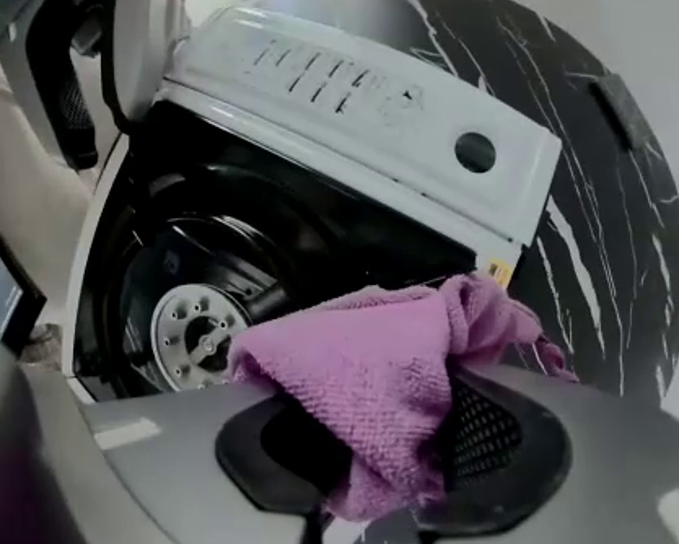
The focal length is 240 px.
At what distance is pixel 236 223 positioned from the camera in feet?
0.397

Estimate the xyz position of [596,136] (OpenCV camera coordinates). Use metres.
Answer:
(0.277, -0.143, 0.149)

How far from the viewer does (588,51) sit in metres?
0.134

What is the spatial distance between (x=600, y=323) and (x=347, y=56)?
32.2cm

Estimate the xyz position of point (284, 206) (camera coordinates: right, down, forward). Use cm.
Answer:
(-2.7, -3.1, 11.6)

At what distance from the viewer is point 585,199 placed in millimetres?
160

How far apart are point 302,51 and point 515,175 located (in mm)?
137

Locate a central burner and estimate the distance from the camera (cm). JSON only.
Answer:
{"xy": [194, 333], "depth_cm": 13.5}

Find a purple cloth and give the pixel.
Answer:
[357,378]

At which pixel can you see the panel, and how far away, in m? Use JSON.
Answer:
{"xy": [357, 93], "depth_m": 0.105}

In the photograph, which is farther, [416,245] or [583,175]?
[583,175]

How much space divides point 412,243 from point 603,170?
0.860 ft

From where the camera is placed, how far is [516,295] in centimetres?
17.8

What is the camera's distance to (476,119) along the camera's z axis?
0.321ft

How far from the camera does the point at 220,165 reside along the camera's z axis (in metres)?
0.118

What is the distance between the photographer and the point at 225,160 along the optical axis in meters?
0.118

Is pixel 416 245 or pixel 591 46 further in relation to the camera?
pixel 591 46

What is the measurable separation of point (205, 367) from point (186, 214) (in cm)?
8.4

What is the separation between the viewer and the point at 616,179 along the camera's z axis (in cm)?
14.9
